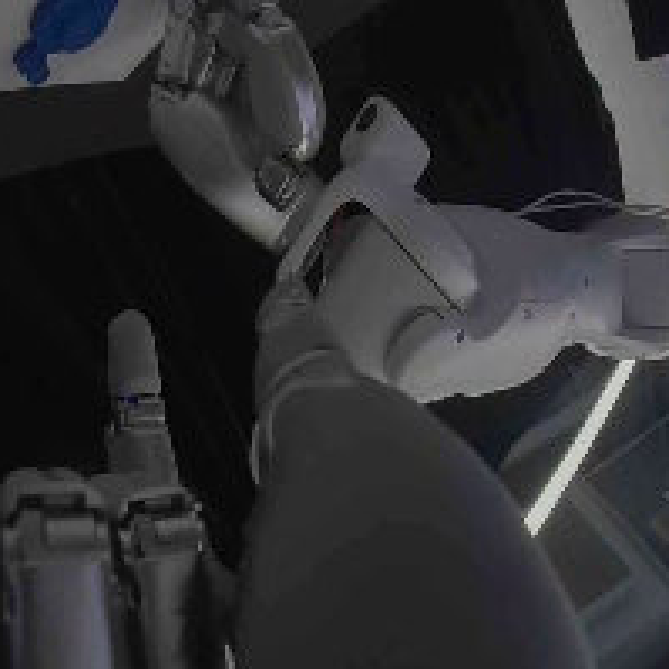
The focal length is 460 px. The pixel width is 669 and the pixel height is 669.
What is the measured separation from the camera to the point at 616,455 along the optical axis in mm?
2680

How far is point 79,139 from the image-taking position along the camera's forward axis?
0.443 metres

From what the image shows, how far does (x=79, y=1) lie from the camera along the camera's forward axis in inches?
8.65

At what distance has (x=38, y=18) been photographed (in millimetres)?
213

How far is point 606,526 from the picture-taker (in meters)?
2.257

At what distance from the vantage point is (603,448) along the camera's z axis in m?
2.705

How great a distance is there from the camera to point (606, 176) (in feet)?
5.496

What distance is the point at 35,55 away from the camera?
0.235 meters
